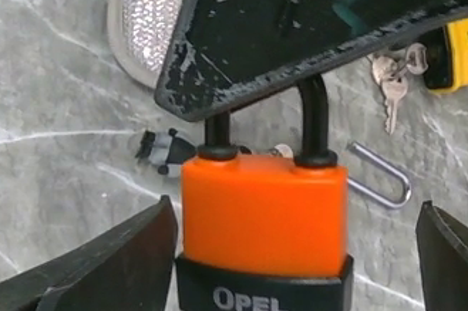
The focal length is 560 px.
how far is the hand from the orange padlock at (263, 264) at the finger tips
about 0.017 m
